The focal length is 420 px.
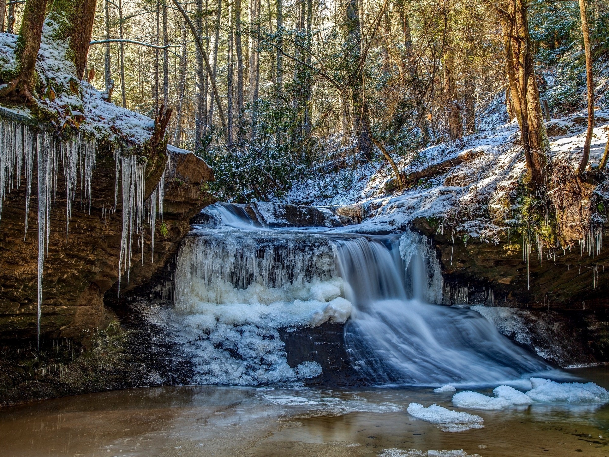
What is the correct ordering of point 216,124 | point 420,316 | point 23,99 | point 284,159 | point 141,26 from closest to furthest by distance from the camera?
point 23,99, point 420,316, point 284,159, point 141,26, point 216,124

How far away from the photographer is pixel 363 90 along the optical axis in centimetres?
472

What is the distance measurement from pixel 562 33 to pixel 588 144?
9586mm

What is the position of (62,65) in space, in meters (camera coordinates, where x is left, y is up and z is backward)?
(2.85, 1.92, -5.00)

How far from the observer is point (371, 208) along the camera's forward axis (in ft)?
38.3

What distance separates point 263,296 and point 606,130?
7252 millimetres

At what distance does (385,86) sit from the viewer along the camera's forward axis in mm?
8623

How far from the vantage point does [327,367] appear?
248 inches

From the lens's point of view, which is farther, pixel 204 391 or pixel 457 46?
pixel 457 46

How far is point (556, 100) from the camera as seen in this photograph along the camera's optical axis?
11.7 m

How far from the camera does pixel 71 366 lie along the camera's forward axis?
561 cm

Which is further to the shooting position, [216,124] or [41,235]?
[216,124]

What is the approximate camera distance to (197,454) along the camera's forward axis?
3.43 metres

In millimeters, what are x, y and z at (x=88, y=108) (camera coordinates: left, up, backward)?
(2513, 1399, -4938)

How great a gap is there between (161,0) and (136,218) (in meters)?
12.9

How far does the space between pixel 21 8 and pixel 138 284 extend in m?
14.0

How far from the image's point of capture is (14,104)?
4224 mm

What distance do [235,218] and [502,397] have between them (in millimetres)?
7529

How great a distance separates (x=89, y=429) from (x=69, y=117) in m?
3.20

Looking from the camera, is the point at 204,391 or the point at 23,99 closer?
the point at 23,99

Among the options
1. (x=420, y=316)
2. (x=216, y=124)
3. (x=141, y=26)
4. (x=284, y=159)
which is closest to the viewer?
(x=420, y=316)

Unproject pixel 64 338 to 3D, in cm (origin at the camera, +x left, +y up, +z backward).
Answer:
(319, -147, -563)

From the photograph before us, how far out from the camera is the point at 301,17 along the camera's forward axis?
17753 mm
